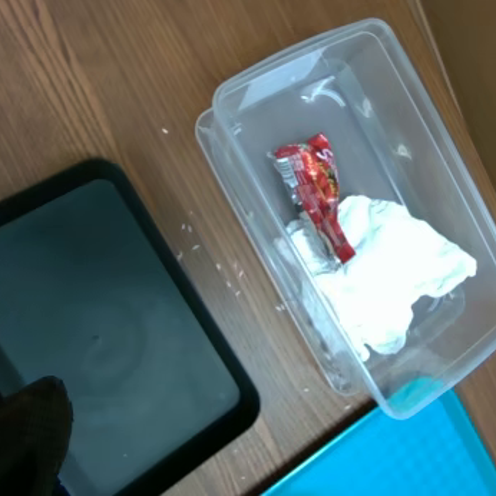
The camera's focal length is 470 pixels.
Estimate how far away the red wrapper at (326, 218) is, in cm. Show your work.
True size ~ 12.8 cm
Endpoints: (298, 143), (343, 263)
Size in pixels = sqrt((343 - 298)**2 + (263 - 143)**2) = 128 px
Distance from the camera = focal length * true size / size in pixels = 470 * 12.8 / 128 = 47.0 cm
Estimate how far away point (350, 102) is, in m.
0.510
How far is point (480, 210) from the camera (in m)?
0.441
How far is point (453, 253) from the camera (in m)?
0.475
